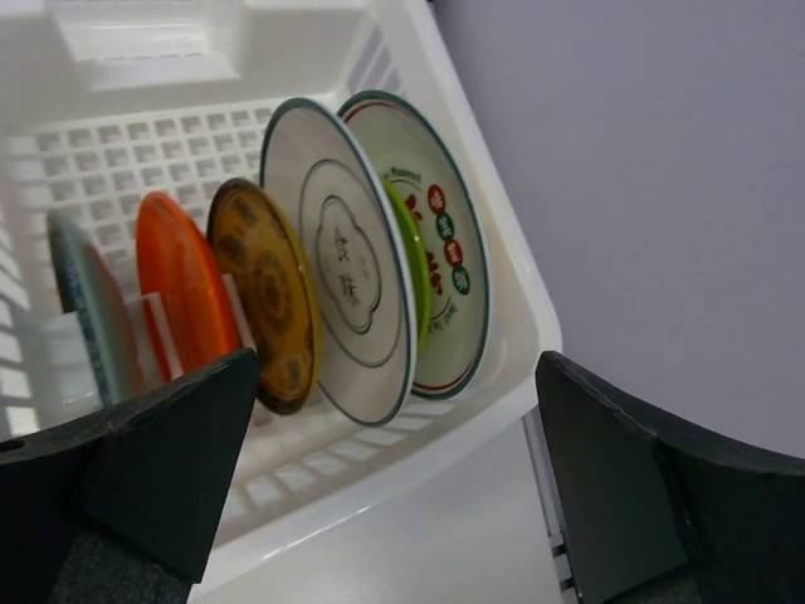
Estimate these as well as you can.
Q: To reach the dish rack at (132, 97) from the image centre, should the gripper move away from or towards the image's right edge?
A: away from
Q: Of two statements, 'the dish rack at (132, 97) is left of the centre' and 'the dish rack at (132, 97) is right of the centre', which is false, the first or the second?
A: the second
